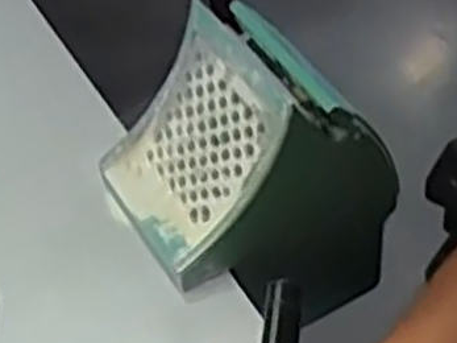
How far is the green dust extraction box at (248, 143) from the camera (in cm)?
42.9
